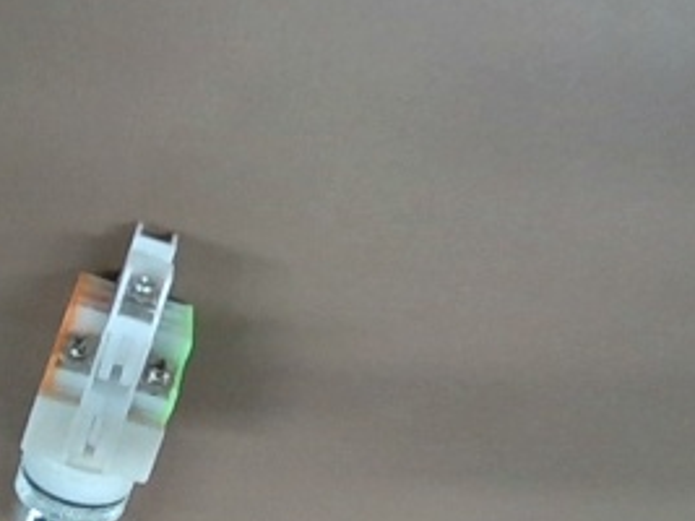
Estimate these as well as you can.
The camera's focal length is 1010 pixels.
camera depth of the spot at 225,134 ... 10 in
closer to viewer the spot at 555,321 vs the spot at 105,306 ... the spot at 105,306
the spot at 337,277 camera range ... 10 in
depth of the spot at 264,100 ... 9 in
